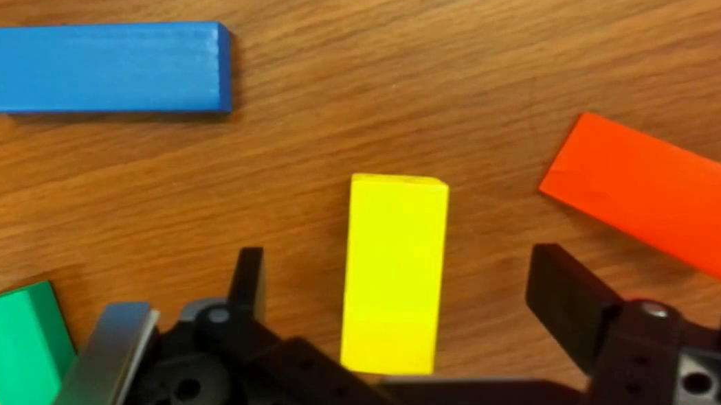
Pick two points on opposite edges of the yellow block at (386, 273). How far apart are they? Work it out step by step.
True size ≈ 2.8 cm
Opposite edges: (347, 271), (440, 278)
Apparent size = √((440 - 347)² + (278 - 271)²) = 93 px
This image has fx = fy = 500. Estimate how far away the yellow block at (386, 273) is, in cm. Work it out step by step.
Depth = focal length × true size / apparent size = 500 × 2.8 / 93 = 15.1 cm
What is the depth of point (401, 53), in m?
0.173
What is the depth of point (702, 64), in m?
0.161
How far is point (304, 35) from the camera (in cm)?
17.6
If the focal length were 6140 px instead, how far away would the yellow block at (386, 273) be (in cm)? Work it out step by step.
Depth = focal length × true size / apparent size = 6140 × 2.8 / 93 = 184.9 cm
